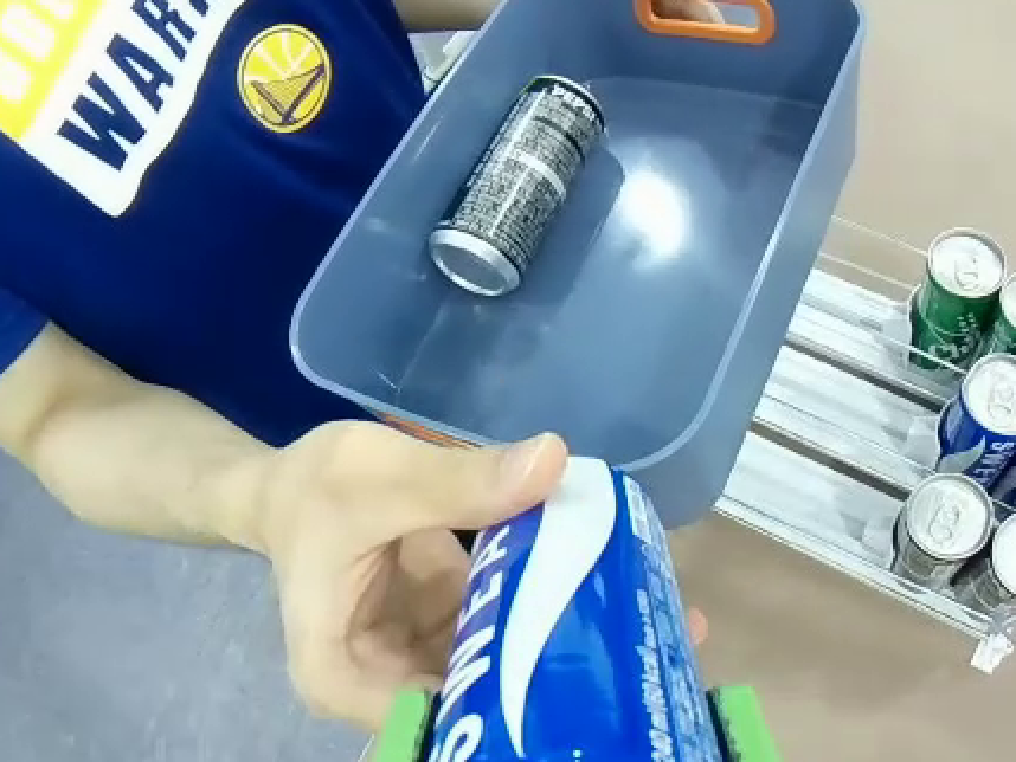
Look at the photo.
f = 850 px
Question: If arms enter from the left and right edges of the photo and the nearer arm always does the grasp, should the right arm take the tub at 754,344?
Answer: yes

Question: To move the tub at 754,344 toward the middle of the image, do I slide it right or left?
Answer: left

